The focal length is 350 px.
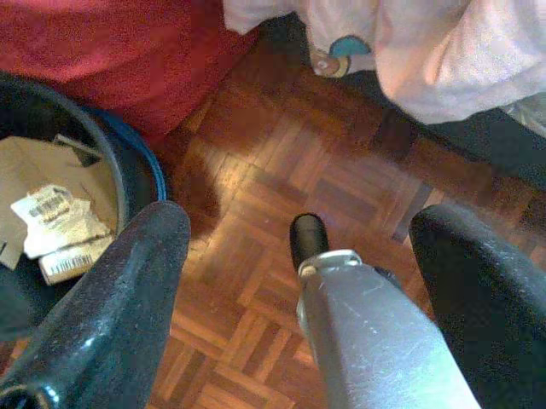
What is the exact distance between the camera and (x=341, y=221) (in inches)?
25.32

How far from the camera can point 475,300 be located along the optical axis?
0.072 metres

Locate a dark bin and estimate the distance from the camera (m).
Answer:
(129,182), 0.378 m

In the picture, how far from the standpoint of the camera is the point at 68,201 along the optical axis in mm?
496

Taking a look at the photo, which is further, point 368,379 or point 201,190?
point 201,190

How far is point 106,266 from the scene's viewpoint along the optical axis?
2.59 inches

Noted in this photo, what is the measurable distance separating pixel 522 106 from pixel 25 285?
0.669 m

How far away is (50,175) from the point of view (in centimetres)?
47.8

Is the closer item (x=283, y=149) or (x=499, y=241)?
(x=499, y=241)

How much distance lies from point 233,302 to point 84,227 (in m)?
0.295

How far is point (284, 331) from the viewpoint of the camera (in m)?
0.652

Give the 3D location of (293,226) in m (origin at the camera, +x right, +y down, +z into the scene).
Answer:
(0.036, 0.041, 0.642)

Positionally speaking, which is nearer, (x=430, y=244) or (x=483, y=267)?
(x=483, y=267)

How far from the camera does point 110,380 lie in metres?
0.057

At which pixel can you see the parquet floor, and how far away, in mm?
(257, 282), 651 mm

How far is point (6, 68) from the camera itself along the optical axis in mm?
357

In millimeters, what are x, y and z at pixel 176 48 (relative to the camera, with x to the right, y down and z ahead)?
(-127, -202, 443)

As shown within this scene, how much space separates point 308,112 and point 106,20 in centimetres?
37.1

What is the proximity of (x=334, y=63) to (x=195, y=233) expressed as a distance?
40.0 centimetres
